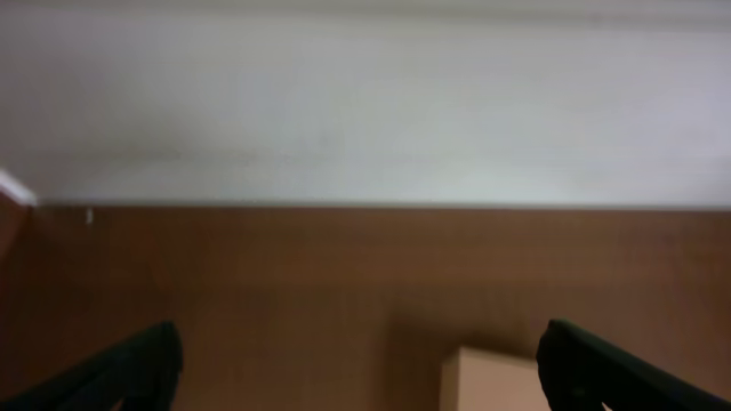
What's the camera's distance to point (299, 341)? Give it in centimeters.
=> 55 cm
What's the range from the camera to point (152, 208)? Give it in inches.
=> 26 in
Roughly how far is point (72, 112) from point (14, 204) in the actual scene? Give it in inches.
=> 12 in
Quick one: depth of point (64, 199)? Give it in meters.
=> 0.64 m
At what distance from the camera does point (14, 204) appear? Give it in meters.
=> 0.63 m
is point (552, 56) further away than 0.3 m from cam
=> Yes
